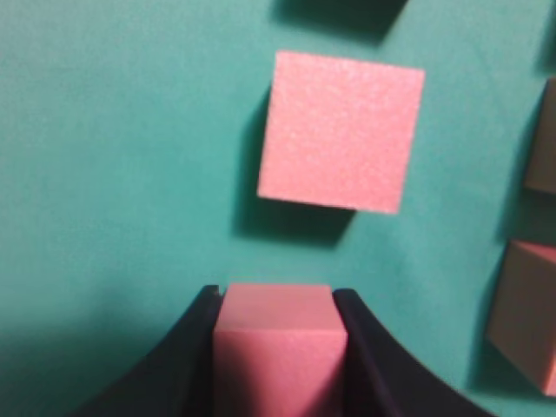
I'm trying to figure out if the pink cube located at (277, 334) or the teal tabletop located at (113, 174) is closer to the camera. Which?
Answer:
the pink cube
